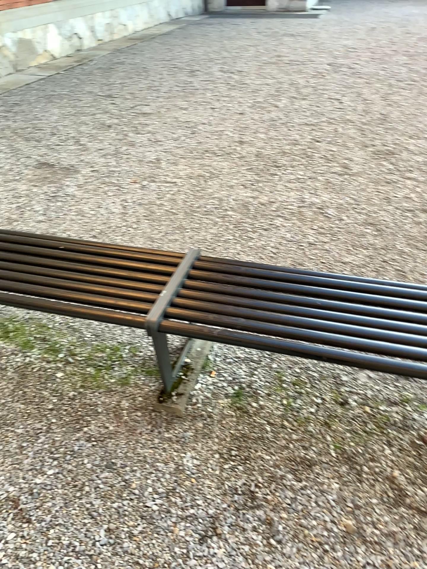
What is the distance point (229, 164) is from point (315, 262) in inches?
69.9

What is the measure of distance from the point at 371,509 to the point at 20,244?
181cm

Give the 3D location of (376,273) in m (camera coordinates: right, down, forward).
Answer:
(0.95, -0.03, 2.73)

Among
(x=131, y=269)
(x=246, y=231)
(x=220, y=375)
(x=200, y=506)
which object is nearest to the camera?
(x=200, y=506)

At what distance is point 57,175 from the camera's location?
4.14m

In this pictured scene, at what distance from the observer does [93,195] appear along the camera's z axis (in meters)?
3.78

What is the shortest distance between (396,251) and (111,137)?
3.31m

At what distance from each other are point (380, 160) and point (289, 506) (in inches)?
136

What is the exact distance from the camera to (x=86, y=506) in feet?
5.24

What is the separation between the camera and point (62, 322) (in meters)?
2.44

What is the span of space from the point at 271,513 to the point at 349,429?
477mm

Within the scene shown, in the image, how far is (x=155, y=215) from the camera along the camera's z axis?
3.46m

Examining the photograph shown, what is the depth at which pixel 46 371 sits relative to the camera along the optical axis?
7.06 feet

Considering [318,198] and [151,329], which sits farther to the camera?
[318,198]

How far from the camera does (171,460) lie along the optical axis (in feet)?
5.74

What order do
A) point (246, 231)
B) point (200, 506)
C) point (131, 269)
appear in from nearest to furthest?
point (200, 506) → point (131, 269) → point (246, 231)

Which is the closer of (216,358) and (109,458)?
(109,458)

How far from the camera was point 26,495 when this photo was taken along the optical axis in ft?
5.38

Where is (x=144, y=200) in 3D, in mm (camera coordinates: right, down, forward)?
(-533, -614, 3684)

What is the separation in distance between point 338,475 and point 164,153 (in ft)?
11.8

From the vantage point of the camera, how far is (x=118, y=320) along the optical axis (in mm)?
1689

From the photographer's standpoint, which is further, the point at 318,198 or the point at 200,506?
the point at 318,198

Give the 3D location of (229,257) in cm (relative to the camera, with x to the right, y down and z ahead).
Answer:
(10, -13, 293)
